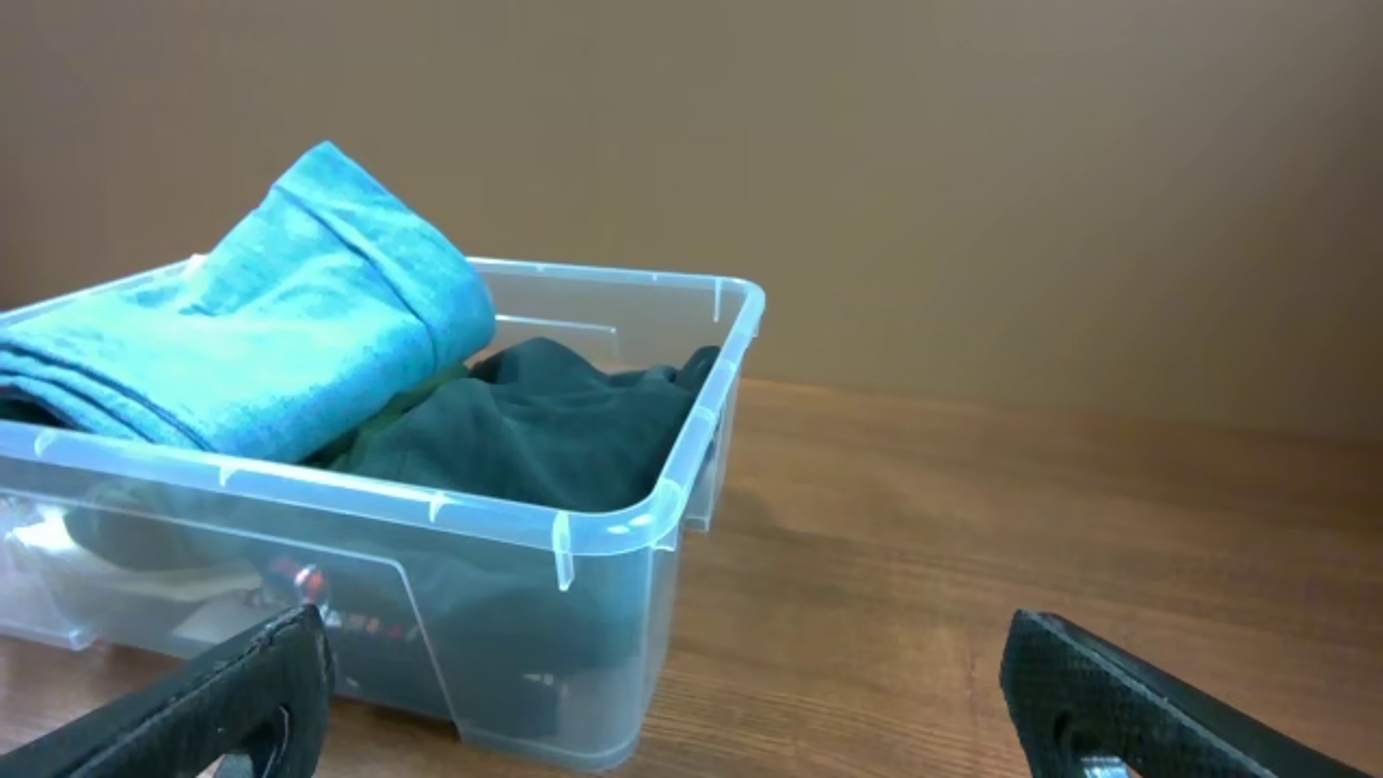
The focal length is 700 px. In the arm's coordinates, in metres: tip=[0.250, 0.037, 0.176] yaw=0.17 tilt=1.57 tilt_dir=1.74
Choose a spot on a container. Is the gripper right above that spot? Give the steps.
Container: at (506, 638)
Spot straight below the gripper: below the picture
Offset right in the picture ≈ -0.061 m
Offset up in the picture ≈ 0.117 m
Picture right, in the arm's axes = (cos(yaw), sin(yaw)) = (cos(0.17), sin(0.17)) = (0.986, 0.169)
Picture up, in the arm's axes = (-sin(yaw), cos(yaw)) = (-0.169, 0.986)
Move = offset right × picture right + offset up × picture up = -0.061 × (0.986, 0.169) + 0.117 × (-0.169, 0.986) = (-0.080, 0.105) m
Target = tip + move = (0.250, 0.037) + (-0.080, 0.105) = (0.170, 0.142) m
Distance to move = √((-0.080)² + 0.105²) = 0.132 m
Lined up (within 0.02 m)? 0.132 ≥ 0.02, so no
